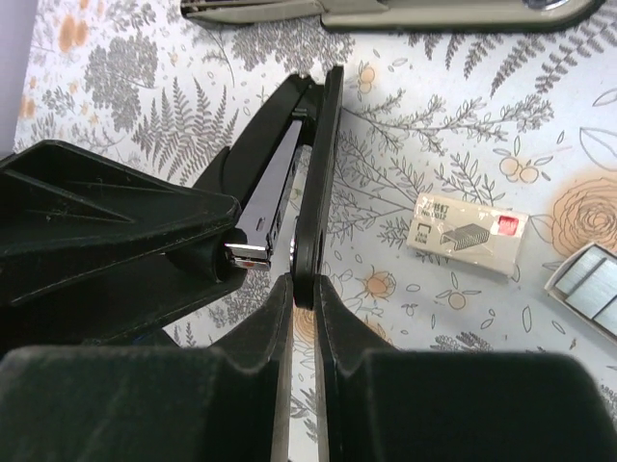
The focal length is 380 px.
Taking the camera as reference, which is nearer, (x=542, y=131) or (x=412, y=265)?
(x=542, y=131)

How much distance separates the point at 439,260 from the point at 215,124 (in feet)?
0.712

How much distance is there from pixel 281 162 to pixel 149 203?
0.216 ft

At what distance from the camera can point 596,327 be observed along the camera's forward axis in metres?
0.164

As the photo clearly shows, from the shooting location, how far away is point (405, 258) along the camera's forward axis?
227 millimetres

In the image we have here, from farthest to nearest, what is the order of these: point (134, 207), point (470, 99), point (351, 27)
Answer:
point (351, 27), point (470, 99), point (134, 207)

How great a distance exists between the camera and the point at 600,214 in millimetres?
173

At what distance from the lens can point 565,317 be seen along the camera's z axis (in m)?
0.181

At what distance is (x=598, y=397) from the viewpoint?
3.1 centimetres

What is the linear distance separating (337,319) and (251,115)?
23.9cm

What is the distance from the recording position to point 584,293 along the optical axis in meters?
0.166

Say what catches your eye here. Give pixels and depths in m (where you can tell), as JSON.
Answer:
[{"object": "stapler", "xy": [309, 164]}, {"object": "silver channel", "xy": [276, 192], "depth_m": 0.167}]

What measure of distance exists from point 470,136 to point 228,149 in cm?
13.0

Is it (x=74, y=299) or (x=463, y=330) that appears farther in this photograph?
(x=463, y=330)

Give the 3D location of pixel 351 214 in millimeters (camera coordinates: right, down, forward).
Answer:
(28, -14, 248)

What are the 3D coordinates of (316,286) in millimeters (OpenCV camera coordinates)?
(3, 18, 131)

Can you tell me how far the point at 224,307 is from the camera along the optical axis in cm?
31.7

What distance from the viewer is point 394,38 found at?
9.09 inches
